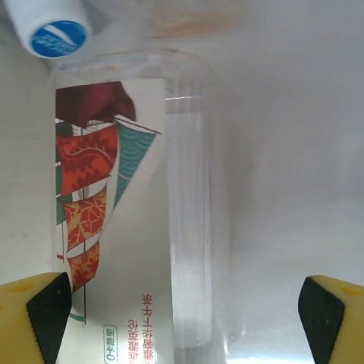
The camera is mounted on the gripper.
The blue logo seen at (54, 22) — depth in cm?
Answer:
11.9 cm
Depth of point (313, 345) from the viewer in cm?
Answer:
8.6 cm
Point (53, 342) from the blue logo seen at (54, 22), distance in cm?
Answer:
11.6 cm
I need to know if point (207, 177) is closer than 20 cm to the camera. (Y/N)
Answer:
Y
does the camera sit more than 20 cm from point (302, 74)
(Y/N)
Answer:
N
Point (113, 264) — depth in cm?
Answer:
9.1 cm
